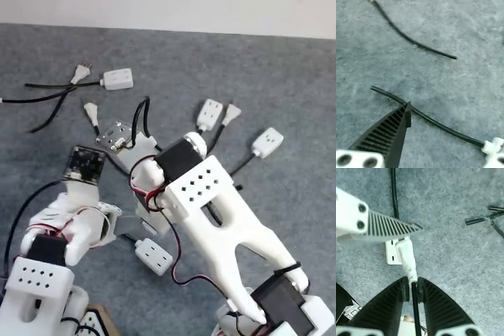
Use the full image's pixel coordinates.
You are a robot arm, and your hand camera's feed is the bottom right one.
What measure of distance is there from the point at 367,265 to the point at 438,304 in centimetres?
15.9

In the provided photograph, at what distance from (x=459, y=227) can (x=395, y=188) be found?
9.2cm

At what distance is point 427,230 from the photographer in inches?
8.16

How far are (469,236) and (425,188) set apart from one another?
83mm

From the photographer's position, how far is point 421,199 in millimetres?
192

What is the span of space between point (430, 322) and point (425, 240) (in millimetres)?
137

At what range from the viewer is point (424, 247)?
8.54 inches

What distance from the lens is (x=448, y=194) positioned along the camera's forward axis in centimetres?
18.9

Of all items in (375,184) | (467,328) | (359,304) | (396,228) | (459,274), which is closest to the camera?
(467,328)

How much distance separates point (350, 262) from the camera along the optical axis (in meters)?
0.23

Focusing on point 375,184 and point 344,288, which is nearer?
point 375,184

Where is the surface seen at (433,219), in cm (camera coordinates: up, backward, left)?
(4.2, -20.1, -1.8)

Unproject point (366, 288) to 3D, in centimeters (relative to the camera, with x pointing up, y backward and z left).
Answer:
(-5.6, -24.5, 8.2)

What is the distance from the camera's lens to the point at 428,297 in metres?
0.11

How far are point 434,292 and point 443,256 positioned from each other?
0.12m

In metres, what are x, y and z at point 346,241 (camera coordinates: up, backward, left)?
(0.013, -0.216, 0.098)

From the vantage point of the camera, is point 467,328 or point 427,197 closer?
point 467,328

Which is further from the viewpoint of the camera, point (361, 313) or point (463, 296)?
point (463, 296)

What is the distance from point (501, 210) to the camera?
19.2cm

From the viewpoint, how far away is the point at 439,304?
9.8cm

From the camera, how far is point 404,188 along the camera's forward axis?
188 mm

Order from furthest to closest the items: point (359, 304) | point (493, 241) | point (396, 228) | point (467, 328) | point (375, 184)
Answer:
point (359, 304) → point (493, 241) → point (375, 184) → point (396, 228) → point (467, 328)

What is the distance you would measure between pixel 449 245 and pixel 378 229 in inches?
4.60
